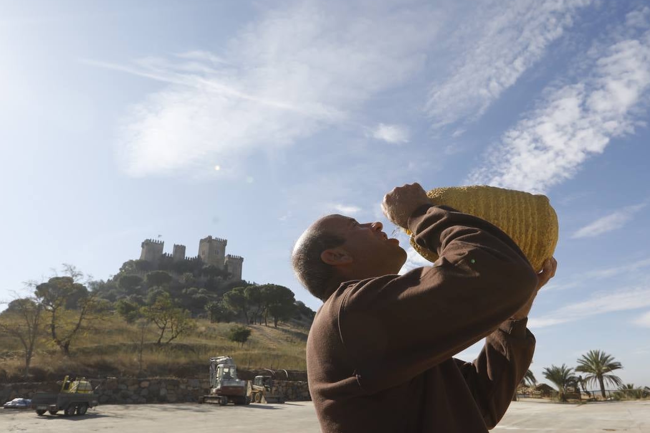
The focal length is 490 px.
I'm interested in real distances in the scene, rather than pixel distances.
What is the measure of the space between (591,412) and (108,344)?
104 ft

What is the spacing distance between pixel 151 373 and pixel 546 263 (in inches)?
1353

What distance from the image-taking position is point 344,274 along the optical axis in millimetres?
1517

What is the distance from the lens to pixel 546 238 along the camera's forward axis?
4.97ft

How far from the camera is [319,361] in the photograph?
1311 mm

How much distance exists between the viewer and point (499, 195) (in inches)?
60.8

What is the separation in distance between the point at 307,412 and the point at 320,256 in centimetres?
2048

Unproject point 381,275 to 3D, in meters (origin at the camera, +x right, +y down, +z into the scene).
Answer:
(0.18, 0.19, 1.52)

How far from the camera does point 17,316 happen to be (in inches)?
1316

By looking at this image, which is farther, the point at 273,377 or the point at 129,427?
the point at 273,377

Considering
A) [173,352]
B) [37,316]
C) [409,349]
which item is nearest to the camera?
[409,349]

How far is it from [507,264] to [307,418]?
17.7m

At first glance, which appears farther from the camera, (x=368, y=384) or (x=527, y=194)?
(x=527, y=194)

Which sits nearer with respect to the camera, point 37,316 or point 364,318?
point 364,318

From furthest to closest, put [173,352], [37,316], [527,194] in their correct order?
[173,352] → [37,316] → [527,194]

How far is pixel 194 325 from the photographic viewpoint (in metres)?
42.7

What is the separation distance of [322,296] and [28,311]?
35.0m

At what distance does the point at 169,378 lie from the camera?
29887 millimetres

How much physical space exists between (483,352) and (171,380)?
3100 cm

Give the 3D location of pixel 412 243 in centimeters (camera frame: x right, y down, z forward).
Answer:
(30, 9, 163)

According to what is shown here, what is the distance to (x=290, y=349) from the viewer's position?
46796 millimetres

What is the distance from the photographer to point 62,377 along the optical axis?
29.0m

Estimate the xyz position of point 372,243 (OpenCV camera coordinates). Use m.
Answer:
(0.15, 0.09, 1.53)
